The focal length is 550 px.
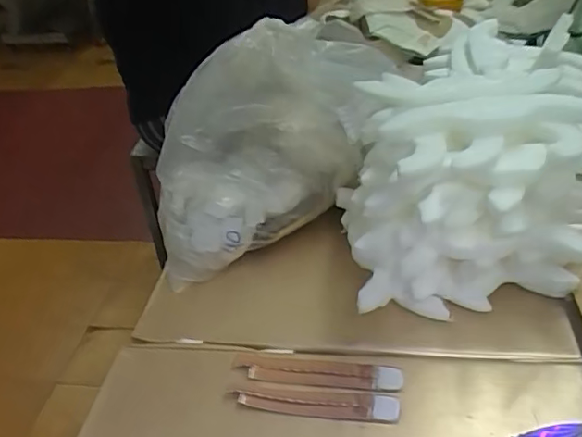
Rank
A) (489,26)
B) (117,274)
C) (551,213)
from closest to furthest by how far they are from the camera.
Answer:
(551,213), (489,26), (117,274)

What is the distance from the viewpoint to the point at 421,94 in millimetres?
545

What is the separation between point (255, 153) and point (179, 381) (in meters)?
0.262

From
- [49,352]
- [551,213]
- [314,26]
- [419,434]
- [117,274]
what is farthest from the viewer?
[117,274]

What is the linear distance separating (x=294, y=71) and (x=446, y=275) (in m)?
0.258

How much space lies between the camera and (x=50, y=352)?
1.472 metres

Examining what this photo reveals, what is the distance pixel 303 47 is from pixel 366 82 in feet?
0.273

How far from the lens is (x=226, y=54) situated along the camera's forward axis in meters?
0.584

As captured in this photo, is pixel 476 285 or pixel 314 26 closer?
pixel 476 285

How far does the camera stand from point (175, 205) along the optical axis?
0.605 meters

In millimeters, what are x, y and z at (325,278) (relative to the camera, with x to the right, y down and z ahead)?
(40, 70, 643)

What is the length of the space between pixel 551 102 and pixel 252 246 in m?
0.344

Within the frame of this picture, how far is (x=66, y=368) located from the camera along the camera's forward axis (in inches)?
55.23

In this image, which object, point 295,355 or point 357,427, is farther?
point 295,355

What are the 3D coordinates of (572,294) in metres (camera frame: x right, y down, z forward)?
(0.273, 0.074, 0.532)

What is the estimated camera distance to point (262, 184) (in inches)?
24.31

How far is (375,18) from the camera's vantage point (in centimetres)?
84.8

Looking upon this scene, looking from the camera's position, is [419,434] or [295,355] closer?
[419,434]

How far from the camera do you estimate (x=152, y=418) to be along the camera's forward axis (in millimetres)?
469

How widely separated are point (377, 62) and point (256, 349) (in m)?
0.341

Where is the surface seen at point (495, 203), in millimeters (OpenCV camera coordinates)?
(182, -14, 488)

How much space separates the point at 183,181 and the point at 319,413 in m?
0.289

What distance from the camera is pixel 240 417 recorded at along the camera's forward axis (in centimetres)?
46.8
